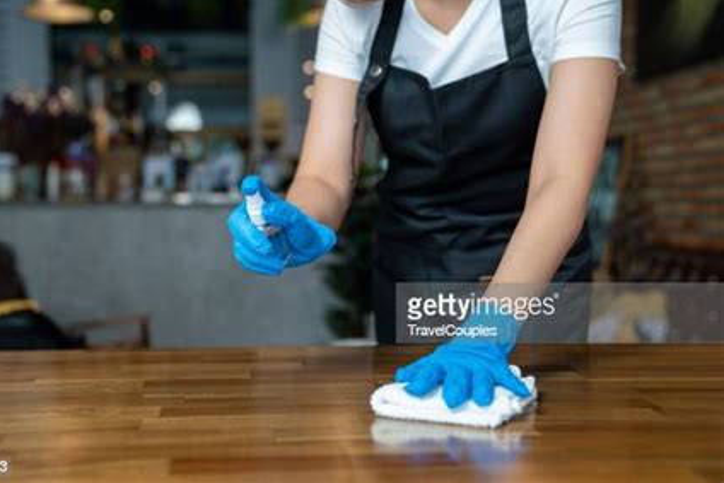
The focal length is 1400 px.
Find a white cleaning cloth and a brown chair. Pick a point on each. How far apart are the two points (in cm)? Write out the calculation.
White cleaning cloth: at (443, 413), depth ≈ 178.8 cm
Brown chair: at (9, 296), depth ≈ 454.6 cm
Gap in the image plane ≈ 116.5 cm
Depth gap = 454.6 - 178.8 = 275.8 cm
Straight-line distance = √(gap in the image plane² + depth gap²) = √(116.5² + 275.8²) = 299.4 cm
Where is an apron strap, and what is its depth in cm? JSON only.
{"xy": [383, 40], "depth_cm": 241.8}
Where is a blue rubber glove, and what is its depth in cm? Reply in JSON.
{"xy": [468, 366], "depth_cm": 183.1}
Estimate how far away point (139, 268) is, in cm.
540.5
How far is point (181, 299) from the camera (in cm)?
542.7
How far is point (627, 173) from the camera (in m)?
5.40
